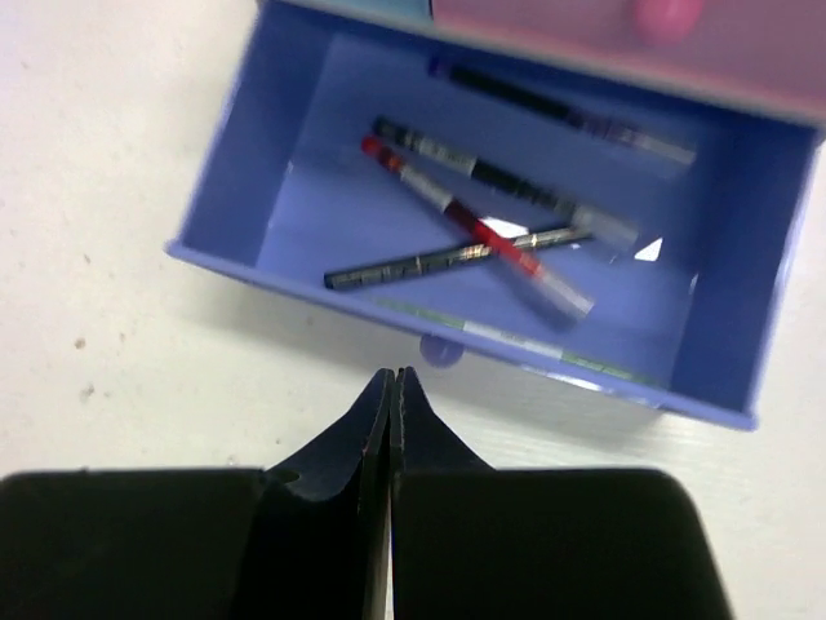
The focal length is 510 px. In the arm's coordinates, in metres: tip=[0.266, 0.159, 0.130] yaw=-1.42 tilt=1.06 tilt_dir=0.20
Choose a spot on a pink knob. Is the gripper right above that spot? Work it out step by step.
Pink knob: at (664, 20)
Going straight down, the gripper lands at: (428, 391)
Error right in the picture ~ 0.080 m
Error up in the picture ~ 0.099 m
Picture right, in the arm's axes = (cos(yaw), sin(yaw)) = (cos(-1.42), sin(-1.42)) = (0.150, -0.989)
Picture up, in the arm's axes = (-sin(yaw), cos(yaw)) = (0.989, 0.150)
Move = error right * picture right + error up * picture up = 0.080 * (0.150, -0.989) + 0.099 * (0.989, 0.150) = (0.110, -0.064) m
Goal = tip + move = (0.266, 0.159) + (0.110, -0.064) = (0.376, 0.095) m
Distance to move = sqrt(0.110**2 + (-0.064)**2) = 0.127 m
Lined up (within 0.02 m)? 0.127 >= 0.02, so no
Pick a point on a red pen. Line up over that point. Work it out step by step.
Red pen: at (549, 283)
Going straight down, the gripper lands at: (428, 391)
Error right in the picture ~ 0.061 m
Error up in the picture ~ 0.050 m
Picture right, in the arm's axes = (cos(yaw), sin(yaw)) = (cos(-1.42), sin(-1.42)) = (0.150, -0.989)
Picture up, in the arm's axes = (-sin(yaw), cos(yaw)) = (0.989, 0.150)
Move = error right * picture right + error up * picture up = 0.061 * (0.150, -0.989) + 0.050 * (0.989, 0.150) = (0.059, -0.053) m
Goal = tip + move = (0.266, 0.159) + (0.059, -0.053) = (0.325, 0.106) m
Distance to move = sqrt(0.059**2 + (-0.053)**2) = 0.079 m
Lined up before the move (within 0.02 m)? 0.079 >= 0.02, so no
